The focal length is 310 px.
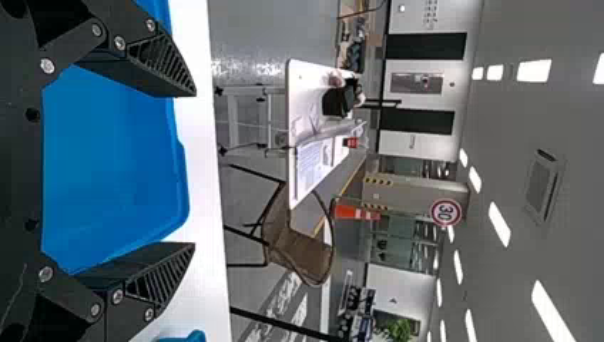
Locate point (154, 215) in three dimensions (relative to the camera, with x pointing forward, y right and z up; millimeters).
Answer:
(443, -213, -66)

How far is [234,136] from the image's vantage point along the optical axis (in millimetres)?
1428

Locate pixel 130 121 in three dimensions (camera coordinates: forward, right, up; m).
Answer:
(0.425, -0.238, 0.067)

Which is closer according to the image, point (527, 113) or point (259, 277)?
point (259, 277)

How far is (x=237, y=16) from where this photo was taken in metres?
2.065

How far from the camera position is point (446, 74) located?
8546mm

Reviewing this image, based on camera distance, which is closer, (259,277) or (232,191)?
(232,191)

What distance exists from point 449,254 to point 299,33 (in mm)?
7760

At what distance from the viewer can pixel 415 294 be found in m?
9.382

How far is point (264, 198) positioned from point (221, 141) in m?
0.850

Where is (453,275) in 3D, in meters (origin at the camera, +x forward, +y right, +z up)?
(7.700, 3.802, -2.665)

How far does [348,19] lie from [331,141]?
3711mm

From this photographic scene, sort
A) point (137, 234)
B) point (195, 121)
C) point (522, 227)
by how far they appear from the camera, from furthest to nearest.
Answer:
1. point (522, 227)
2. point (195, 121)
3. point (137, 234)

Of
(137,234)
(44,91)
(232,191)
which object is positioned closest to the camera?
(44,91)

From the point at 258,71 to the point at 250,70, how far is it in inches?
5.38

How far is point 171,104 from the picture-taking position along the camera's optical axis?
1.370ft

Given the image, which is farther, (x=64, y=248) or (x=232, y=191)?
(x=232, y=191)

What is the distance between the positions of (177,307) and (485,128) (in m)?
7.390

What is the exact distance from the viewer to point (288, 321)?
12.354ft

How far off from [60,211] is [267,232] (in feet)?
4.737

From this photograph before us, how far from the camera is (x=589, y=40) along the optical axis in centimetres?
312.7

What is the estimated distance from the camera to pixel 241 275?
2504mm

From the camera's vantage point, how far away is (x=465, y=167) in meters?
8.231
